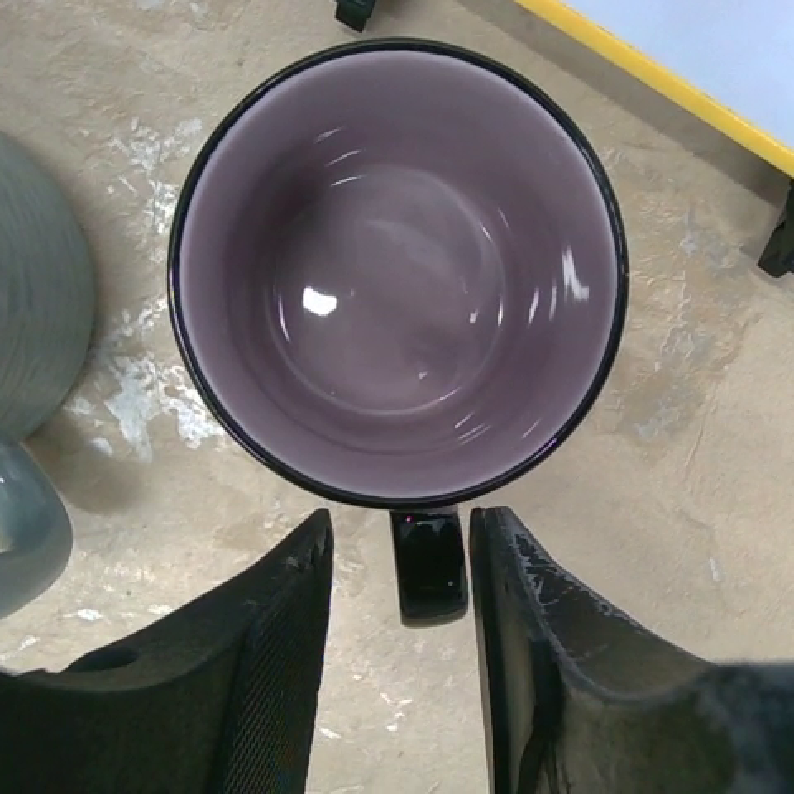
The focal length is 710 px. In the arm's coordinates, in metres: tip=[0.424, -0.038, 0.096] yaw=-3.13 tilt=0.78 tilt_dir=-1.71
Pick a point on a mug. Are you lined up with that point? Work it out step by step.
Mug: at (397, 273)
Where the gripper would land if lowered straight down: (411, 512)
Offset right in the image ≈ -0.002 m
Offset up in the image ≈ 0.053 m
Image right, in the arm's axes = (cos(yaw), sin(yaw)) = (cos(-3.13), sin(-3.13)) = (-1.000, -0.012)
Image up, in the arm's axes = (-sin(yaw), cos(yaw)) = (0.012, -1.000)
Move = offset right × image right + offset up × image up = -0.002 × (-1.000, -0.012) + 0.053 × (0.012, -1.000) = (0.003, -0.053) m
Target = tip + move = (0.424, -0.038) + (0.003, -0.053) = (0.427, -0.091) m
Length of the move = √(0.003² + (-0.053)²) = 0.053 m
Lined up (within 0.02 m)? 0.053 ≥ 0.02, so no
